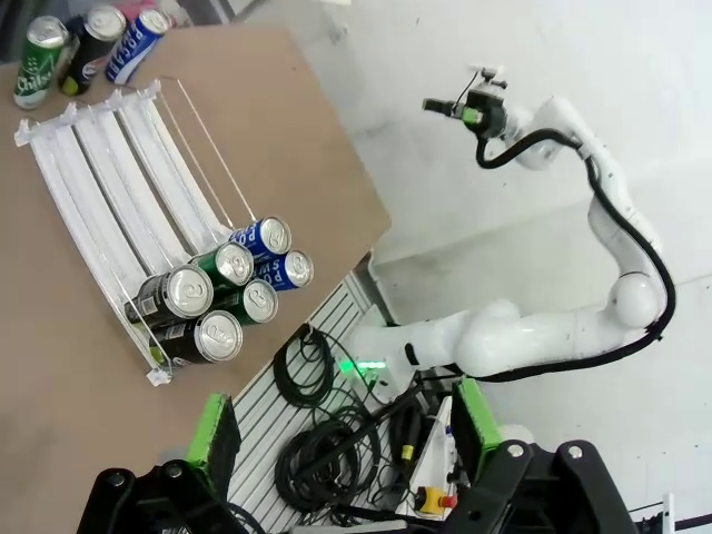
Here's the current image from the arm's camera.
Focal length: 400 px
### Along the viewing direction, how far away is the point at (597, 90), in meters? Roughly is fine.
1.4

### depth from camera for the point at (350, 125)
(Unit: meters) Roughly is fine.
2.0

### What's the depth to the point at (446, 194), in meters? Roughly is fine.
1.9

